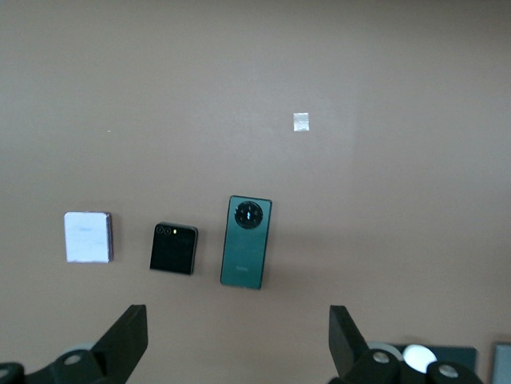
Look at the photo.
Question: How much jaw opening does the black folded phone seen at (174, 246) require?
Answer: 7.2 cm

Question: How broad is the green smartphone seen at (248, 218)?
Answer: 7.1 cm

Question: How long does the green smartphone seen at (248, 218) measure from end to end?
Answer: 15.3 cm

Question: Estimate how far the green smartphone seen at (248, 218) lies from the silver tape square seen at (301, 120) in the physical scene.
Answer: 18.6 cm

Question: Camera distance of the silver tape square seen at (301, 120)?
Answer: 51.5 cm

